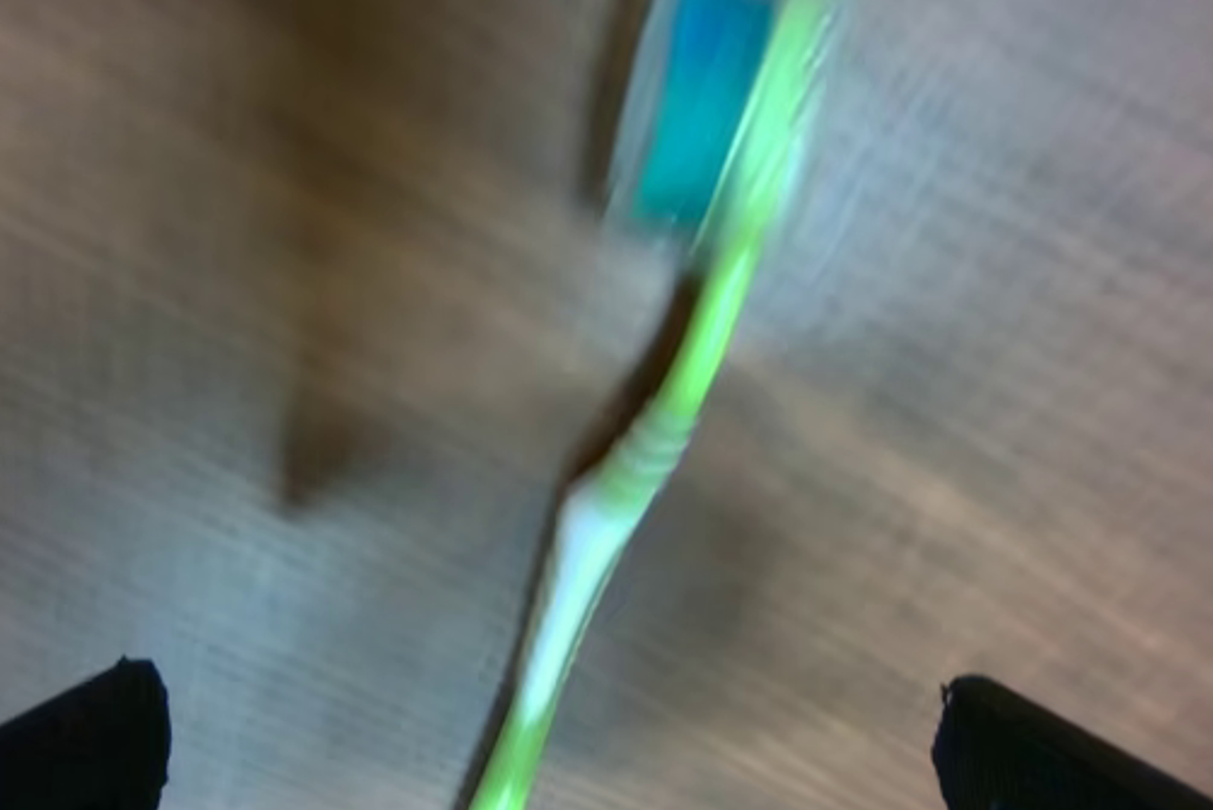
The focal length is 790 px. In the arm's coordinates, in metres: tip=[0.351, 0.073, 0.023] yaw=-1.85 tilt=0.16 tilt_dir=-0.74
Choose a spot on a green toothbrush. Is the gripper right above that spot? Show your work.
Green toothbrush: at (612, 494)
Going straight down, the gripper lands at: (539, 573)
Error right in the picture ≈ 0.011 m
Error up in the picture ≈ 0.015 m
Picture right, in the arm's axes = (cos(yaw), sin(yaw)) = (cos(-1.85), sin(-1.85)) = (-0.276, -0.961)
Picture up, in the arm's axes = (-sin(yaw), cos(yaw)) = (0.961, -0.276)
Move = error right × picture right + error up × picture up = 0.011 × (-0.276, -0.961) + 0.015 × (0.961, -0.276) = (0.011, -0.015) m
Target = tip + move = (0.351, 0.073) + (0.011, -0.015) = (0.362, 0.058) m
Length of the move = √(0.011² + (-0.015)²) = 0.019 m
Lined up (within 0.02 m)? 0.019 < 0.02, so yes
